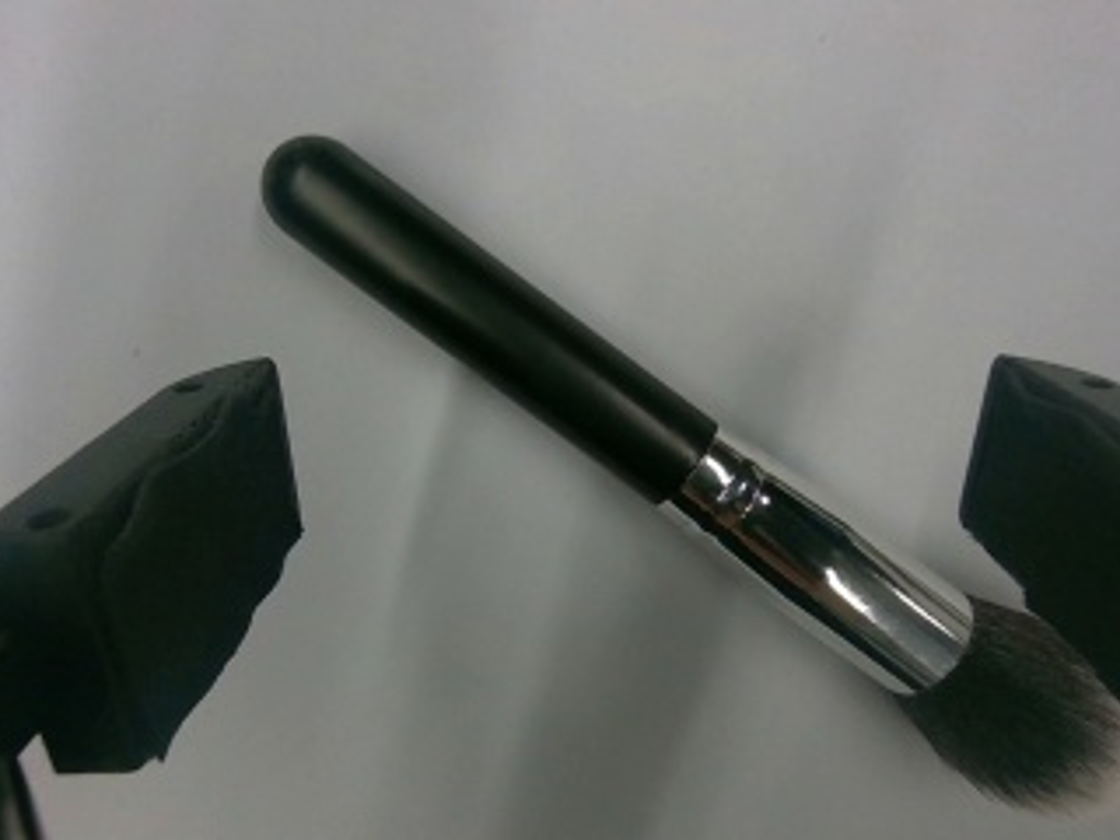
Tip to tip, the black handle at [400, 253] measures about 8 centimeters.
The actual length of the chrome ferrule is close to 5 centimeters.
The distance between the lens and the black handle at [400, 253] is 11 centimeters.
